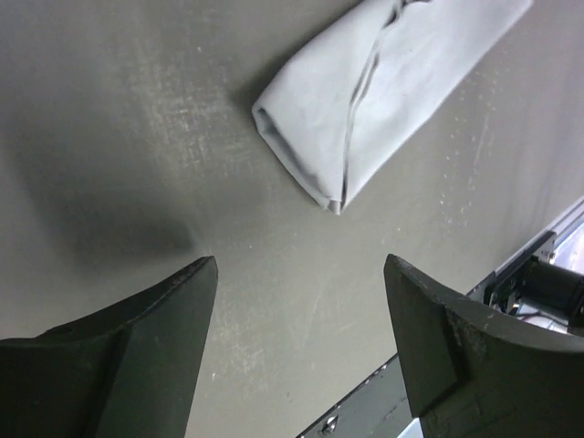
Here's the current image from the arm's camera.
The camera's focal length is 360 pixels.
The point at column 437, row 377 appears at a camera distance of 9.2 cm.
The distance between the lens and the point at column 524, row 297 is 45.7 cm.
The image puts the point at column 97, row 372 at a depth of 6.4 cm.
